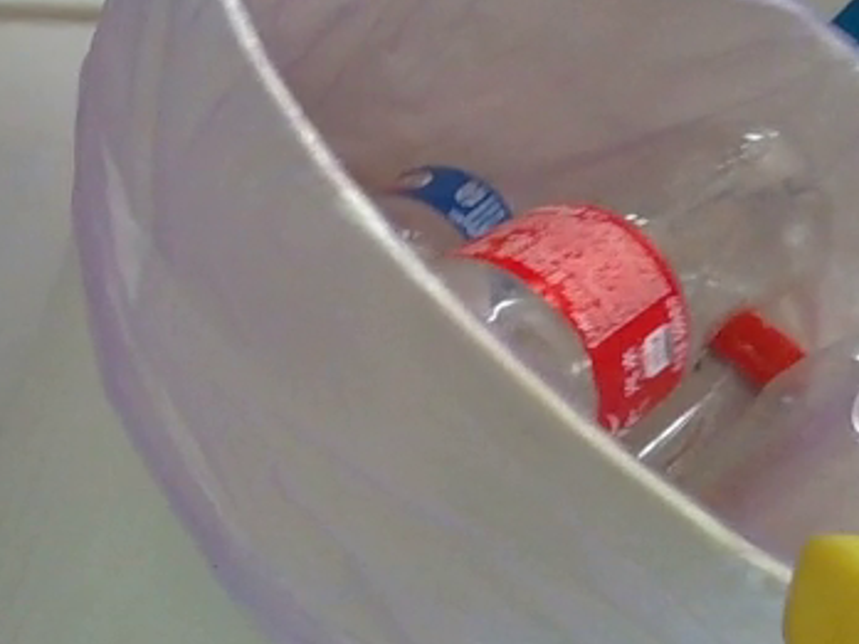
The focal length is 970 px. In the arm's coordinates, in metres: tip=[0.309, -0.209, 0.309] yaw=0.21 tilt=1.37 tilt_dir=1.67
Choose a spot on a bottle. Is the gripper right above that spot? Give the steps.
Bottle: pixel (605, 302)
Going straight down, the gripper lands: below the image
Offset right in the image ≈ 0.081 m
Offset up in the image ≈ 0.111 m
Image right, in the arm's axes = (cos(yaw), sin(yaw)) = (cos(0.21), sin(0.21)) = (0.978, 0.208)
Image up, in the arm's axes = (-sin(yaw), cos(yaw)) = (-0.208, 0.978)
Move = offset right · image right + offset up · image up = 0.081 · (0.978, 0.208) + 0.111 · (-0.208, 0.978) = (0.056, 0.125) m
Target = tip + move = (0.309, -0.209) + (0.056, 0.125) = (0.365, -0.084) m
Length of the move = √(0.056² + 0.125²) = 0.137 m
Lined up (within 0.02 m)? 0.137 ≥ 0.02, so no
